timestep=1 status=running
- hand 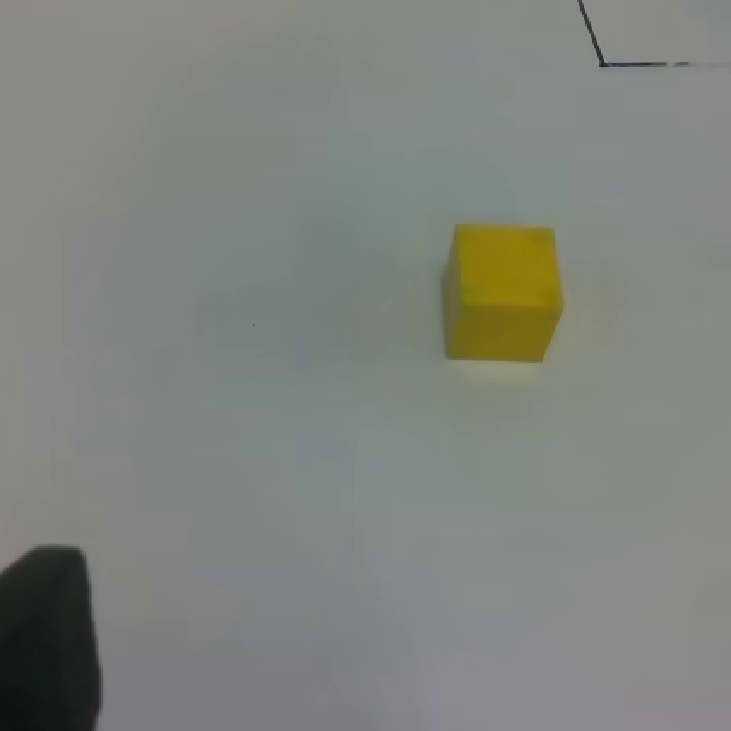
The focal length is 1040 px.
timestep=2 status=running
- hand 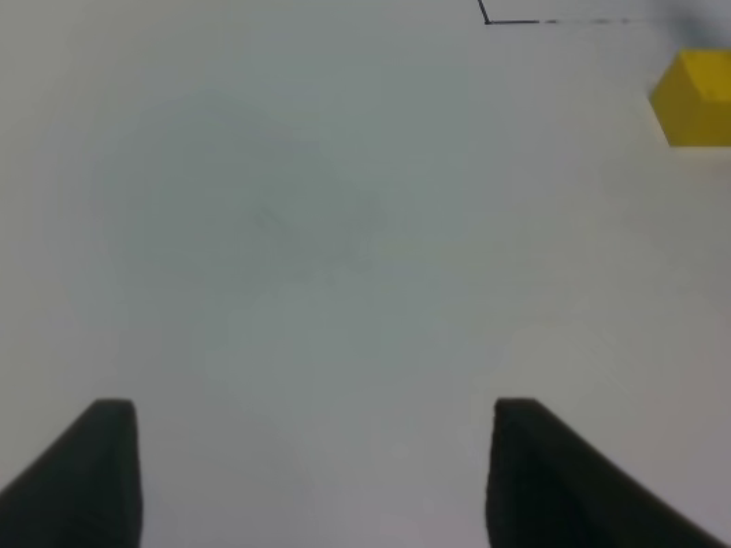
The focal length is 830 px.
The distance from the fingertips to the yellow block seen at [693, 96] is 42 cm.
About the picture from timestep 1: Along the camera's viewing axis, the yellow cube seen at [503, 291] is 39 cm out.
